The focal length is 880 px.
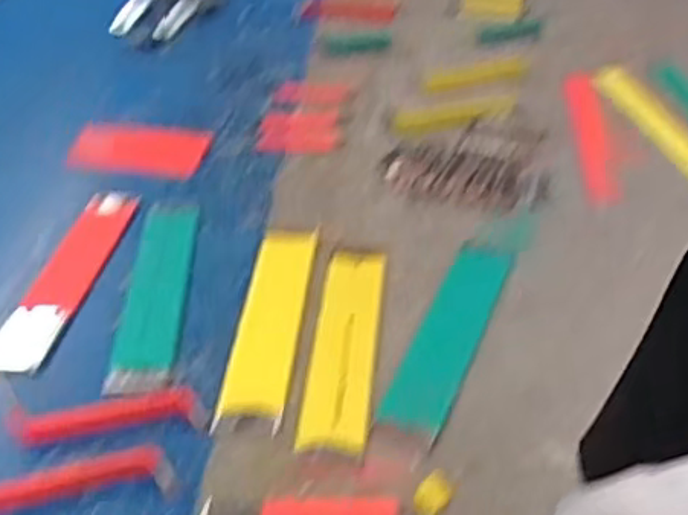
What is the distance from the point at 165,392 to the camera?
1.052 m

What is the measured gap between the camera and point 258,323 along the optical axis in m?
1.149

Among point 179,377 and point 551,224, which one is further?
point 551,224

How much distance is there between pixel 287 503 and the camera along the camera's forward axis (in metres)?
0.936

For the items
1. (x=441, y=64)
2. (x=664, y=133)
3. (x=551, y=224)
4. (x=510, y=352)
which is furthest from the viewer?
(x=441, y=64)

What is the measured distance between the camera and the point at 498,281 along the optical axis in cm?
117.7

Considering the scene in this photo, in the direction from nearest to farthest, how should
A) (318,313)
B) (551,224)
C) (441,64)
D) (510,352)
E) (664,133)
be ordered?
(510,352) < (318,313) < (551,224) < (664,133) < (441,64)

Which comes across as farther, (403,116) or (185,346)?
(403,116)

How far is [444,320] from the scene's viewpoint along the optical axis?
44.44 inches

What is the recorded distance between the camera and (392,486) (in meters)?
0.939

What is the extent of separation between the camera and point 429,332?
3.660ft

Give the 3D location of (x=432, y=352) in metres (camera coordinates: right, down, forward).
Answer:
(0.109, 0.117, 1.081)

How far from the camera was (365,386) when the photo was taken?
107.6cm

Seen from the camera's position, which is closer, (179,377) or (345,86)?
(179,377)

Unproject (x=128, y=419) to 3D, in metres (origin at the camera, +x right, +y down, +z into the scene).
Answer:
(-0.244, 0.184, 1.005)

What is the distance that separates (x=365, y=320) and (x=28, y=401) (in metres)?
0.434

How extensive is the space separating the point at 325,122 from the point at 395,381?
66.7 centimetres

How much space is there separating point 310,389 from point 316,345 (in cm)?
7.4

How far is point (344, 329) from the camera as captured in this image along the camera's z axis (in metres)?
1.159

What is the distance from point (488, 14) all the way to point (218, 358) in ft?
3.729

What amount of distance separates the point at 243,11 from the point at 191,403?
121.2cm

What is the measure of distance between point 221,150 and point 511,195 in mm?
494

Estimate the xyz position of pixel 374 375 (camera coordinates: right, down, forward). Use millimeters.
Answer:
(38, 147, 1092)
